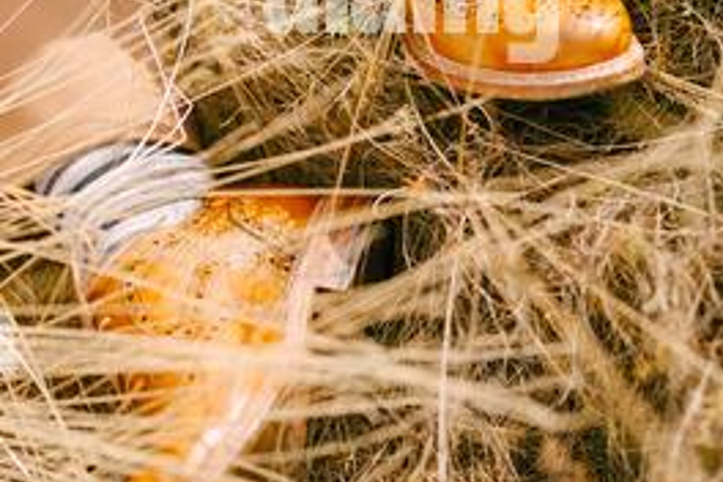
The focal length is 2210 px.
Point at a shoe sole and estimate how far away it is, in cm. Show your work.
Location: (532, 80)
Endpoints: (423, 75), (639, 78)
Size in the image = sqrt((639 - 423)^2 + (78 - 75)^2) = 216 px
Physical size ≈ 11.5 cm
Depth = focal length * physical size / size in the image = 2210 * 11.5 / 216 = 117.7 cm
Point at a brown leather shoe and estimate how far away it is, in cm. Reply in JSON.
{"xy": [209, 406], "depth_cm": 110.7}
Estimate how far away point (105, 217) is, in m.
1.179
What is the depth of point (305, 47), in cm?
126.3
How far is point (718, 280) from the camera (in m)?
1.140
